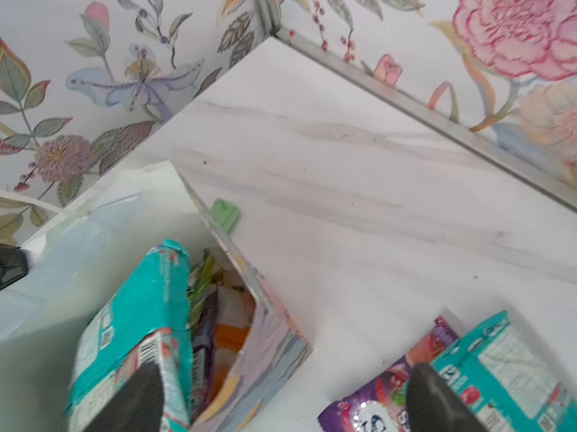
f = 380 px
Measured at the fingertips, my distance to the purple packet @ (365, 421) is 32.8cm.
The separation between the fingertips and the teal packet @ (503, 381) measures 34.8cm.
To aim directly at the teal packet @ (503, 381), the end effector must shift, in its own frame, down.
